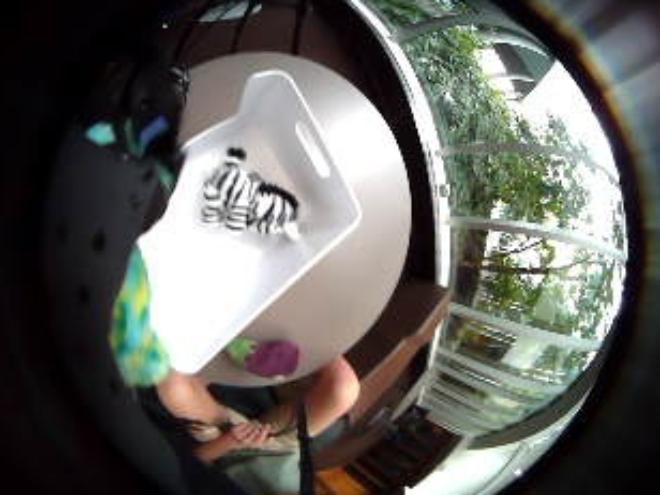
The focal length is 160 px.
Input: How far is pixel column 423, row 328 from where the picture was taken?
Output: 96.3 cm.
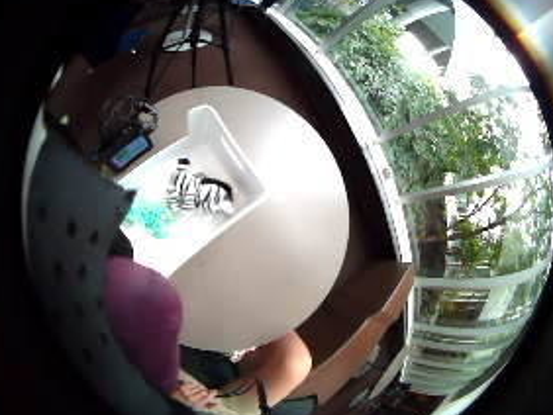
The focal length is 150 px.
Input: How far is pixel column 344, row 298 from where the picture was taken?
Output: 100.6 cm.
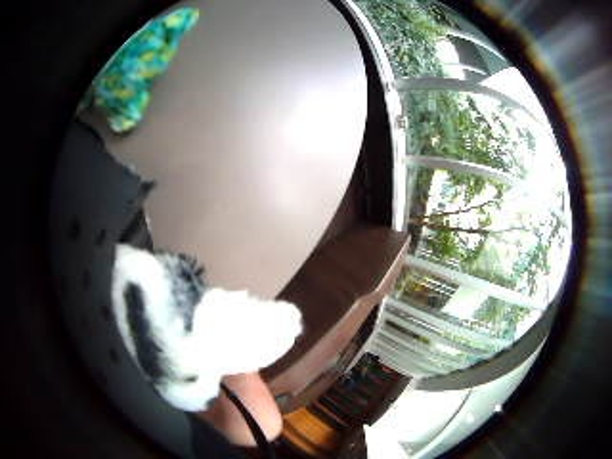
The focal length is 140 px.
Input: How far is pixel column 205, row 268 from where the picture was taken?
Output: 11.7 cm.
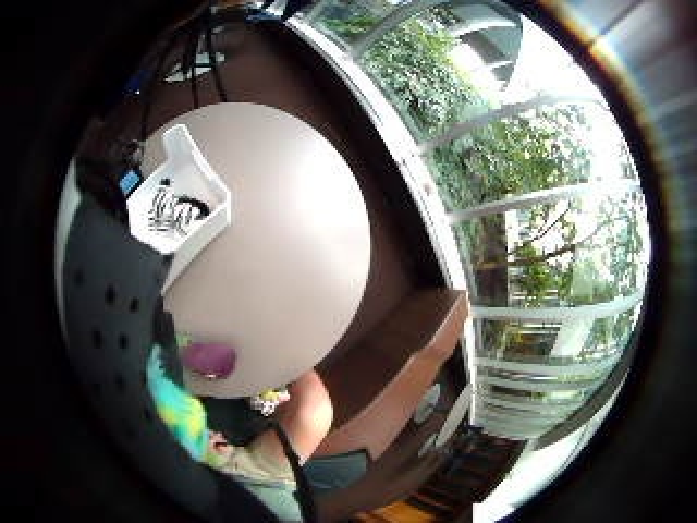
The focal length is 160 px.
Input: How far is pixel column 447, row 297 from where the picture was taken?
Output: 116.0 cm.
